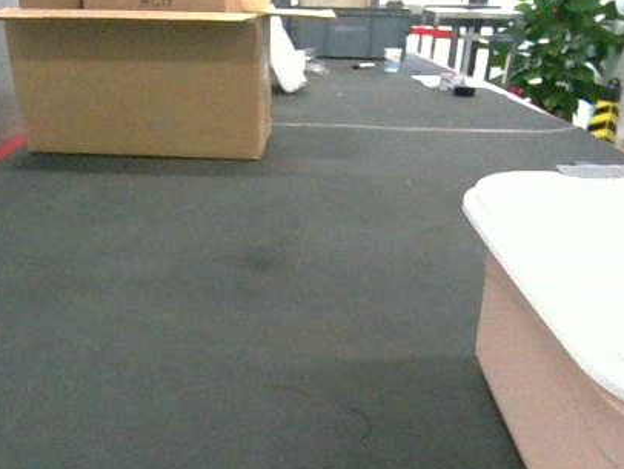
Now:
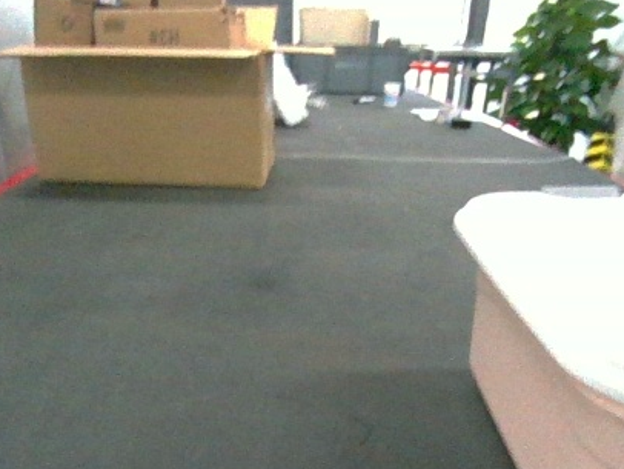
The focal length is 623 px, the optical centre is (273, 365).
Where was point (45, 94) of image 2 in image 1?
[31, 60]
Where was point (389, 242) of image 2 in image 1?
[391, 218]
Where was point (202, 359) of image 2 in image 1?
[195, 345]
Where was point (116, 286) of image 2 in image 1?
[106, 266]
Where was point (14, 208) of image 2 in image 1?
[1, 181]
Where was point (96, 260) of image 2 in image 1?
[85, 237]
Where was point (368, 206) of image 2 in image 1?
[368, 180]
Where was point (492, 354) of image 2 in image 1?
[501, 345]
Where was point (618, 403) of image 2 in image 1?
out of view
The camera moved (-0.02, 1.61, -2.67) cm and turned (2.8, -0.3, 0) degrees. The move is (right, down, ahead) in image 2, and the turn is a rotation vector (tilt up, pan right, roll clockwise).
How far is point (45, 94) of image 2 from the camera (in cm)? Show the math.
In image 1: (31, 60)
Lens distortion: small
Corrected for the turn = (31, 60) rotated by (-2.8, 0.3, 0) degrees = (40, 97)
Parallax in x = 40 − 45 = -5 px, too small to triangulate
Estimated depth ≈ 117.2 cm
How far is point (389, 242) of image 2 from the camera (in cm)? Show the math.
In image 1: (391, 218)
Lens distortion: small
Corrected for the turn = (391, 218) rotated by (-2.8, 0.3, 0) degrees = (393, 250)
Parallax in y = 250 − 242 = 8 px, too small to triangulate
Estimated depth ≈ 95.3 cm
